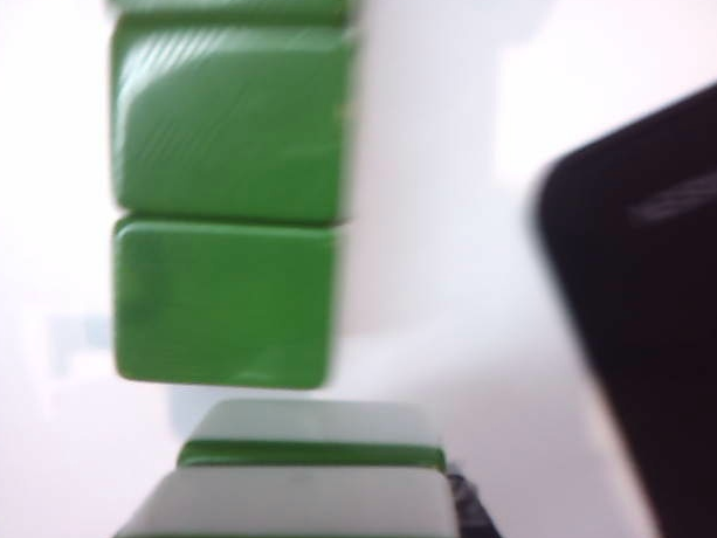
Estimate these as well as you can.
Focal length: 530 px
At what distance from the camera does the mahjong tile seen at (316, 498) appear?
(a) 641 mm
(b) 314 mm
(c) 76 mm
(d) 154 mm
(c)
What's the straight distance from point (652, 457) over to the mahjong tile seen at (316, 498)?
(a) 115 mm
(b) 56 mm
(c) 238 mm
(d) 27 mm
(a)
What's the straight distance from point (666, 59) over to point (459, 126)?
(a) 12 mm
(b) 109 mm
(c) 53 mm
(d) 26 mm
(c)
How far from the camera would you say point (416, 374) is?
(a) 35 mm
(b) 150 mm
(c) 72 mm
(b)
Point (652, 457) is how far from the camera?
(a) 311 mm
(b) 69 mm
(c) 147 mm
(d) 659 mm
(c)
Report the depth value at point (556, 192).
(a) 84 mm
(b) 216 mm
(c) 135 mm
(c)
the depth at point (666, 59)?
(a) 236 mm
(b) 131 mm
(c) 426 mm
(d) 770 mm
(b)
Quick one: depth of point (518, 20)?
(a) 131 mm
(b) 216 mm
(c) 80 mm
(a)
